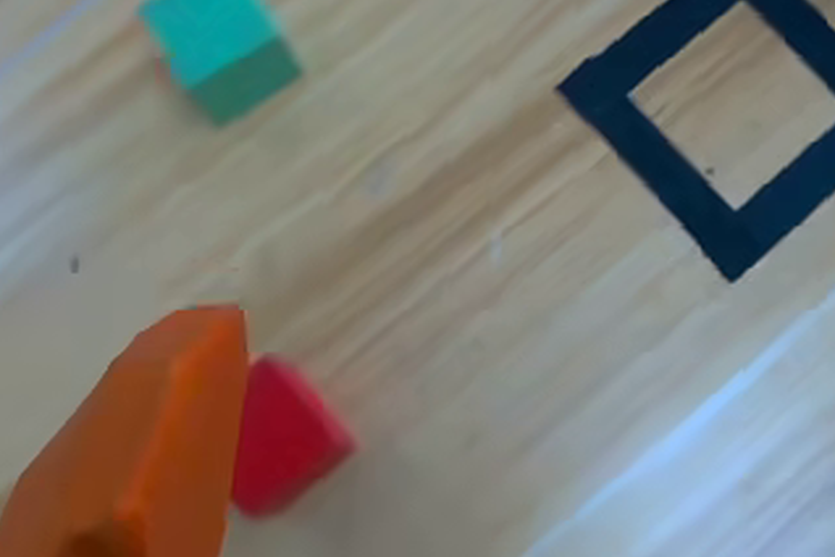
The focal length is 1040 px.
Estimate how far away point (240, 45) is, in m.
0.375
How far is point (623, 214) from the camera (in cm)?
39.8
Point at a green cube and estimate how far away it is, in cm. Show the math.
Pixel: (232, 59)
Endpoints: (170, 72), (269, 13)
Size in pixels = sqrt((269 - 170)^2 + (72 - 13)^2) = 115 px
Real size ≈ 4.2 cm
Depth = focal length * real size / size in pixels = 1040 * 4.2 / 115 = 38.0 cm
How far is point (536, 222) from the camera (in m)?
0.399
